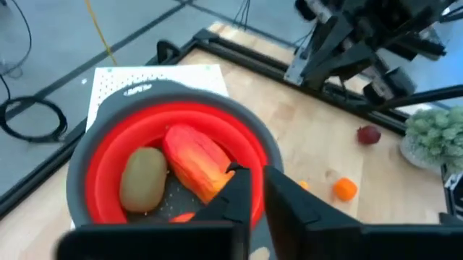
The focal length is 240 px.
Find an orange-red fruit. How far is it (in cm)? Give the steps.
Position in the image: (197, 160)
Endpoints: (177, 177), (213, 141)
Span in pixels = sqrt((213 - 177)^2 + (177 - 141)^2) = 51 px
Actual span ≈ 5.8 cm
Distance = focal length * actual span / span in pixels = 240 * 5.8 / 51 = 27.3 cm
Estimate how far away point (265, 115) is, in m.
0.580
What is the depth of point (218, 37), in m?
0.717
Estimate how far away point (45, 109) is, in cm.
145.7
